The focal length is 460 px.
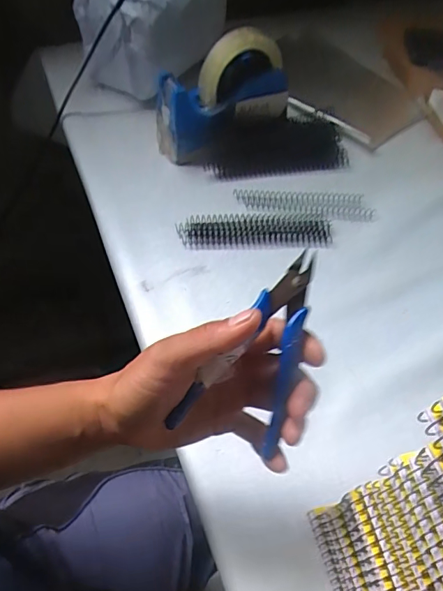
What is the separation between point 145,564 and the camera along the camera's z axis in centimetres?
44.2

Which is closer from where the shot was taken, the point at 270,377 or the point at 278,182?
the point at 270,377

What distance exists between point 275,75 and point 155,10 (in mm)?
171

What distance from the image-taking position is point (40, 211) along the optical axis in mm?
1011

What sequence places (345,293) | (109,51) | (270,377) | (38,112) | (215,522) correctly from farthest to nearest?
(38,112) → (109,51) → (345,293) → (215,522) → (270,377)

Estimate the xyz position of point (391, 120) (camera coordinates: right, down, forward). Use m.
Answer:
(0.270, -0.272, 0.764)

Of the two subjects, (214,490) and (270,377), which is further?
(214,490)

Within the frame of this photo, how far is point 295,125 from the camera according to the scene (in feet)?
2.029

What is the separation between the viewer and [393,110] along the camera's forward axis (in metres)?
0.762

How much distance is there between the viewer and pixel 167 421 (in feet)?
0.842

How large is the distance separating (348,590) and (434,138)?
1.923 feet

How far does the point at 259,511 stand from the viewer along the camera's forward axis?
35.0 centimetres

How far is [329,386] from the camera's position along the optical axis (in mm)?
421

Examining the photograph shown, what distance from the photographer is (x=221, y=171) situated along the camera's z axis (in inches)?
22.89

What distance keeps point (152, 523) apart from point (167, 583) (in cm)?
6.2

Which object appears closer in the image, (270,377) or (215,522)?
(270,377)

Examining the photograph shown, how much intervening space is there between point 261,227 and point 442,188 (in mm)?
246

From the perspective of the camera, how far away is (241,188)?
564mm

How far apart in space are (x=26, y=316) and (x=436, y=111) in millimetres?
1003

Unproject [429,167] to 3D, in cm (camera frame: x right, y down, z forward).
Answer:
(27.2, -16.4, 62.3)

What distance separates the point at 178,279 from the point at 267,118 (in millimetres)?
258

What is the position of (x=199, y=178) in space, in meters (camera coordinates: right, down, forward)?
(-0.026, -0.140, 0.588)

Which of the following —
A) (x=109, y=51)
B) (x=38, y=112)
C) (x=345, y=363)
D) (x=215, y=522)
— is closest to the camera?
(x=215, y=522)
